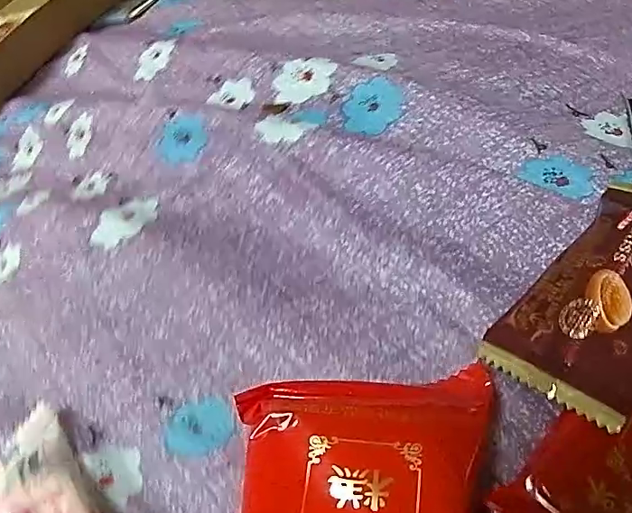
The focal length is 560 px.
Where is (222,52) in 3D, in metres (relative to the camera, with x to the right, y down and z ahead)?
(-0.043, -0.096, 0.245)

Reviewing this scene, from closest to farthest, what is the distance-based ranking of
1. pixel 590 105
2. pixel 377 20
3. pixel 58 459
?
pixel 58 459, pixel 590 105, pixel 377 20

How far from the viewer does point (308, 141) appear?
18.4cm

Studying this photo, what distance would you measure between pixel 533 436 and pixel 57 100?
0.904 ft

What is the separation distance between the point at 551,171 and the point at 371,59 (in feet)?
0.31

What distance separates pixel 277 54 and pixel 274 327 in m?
0.14

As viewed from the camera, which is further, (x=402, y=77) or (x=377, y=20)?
(x=377, y=20)

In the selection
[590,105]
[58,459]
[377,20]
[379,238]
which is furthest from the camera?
[377,20]

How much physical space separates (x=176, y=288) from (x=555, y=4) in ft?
0.75

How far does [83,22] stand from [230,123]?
0.682 ft

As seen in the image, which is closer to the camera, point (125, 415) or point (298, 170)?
point (125, 415)

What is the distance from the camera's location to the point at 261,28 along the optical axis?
0.27 metres

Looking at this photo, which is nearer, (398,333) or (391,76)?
(398,333)

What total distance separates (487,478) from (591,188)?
10.2 centimetres

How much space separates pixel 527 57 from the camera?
0.704 ft

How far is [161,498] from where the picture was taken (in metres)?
0.13

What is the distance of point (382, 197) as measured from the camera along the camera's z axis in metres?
0.17

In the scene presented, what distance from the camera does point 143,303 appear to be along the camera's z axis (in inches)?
6.68

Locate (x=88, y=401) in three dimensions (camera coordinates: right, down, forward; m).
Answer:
(-0.068, 0.040, 0.153)

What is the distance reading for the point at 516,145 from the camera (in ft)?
0.58

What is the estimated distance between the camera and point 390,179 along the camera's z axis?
17.2 cm

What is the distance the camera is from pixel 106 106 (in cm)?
24.1

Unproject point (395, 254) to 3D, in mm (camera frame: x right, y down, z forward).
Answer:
(23, -1, 159)
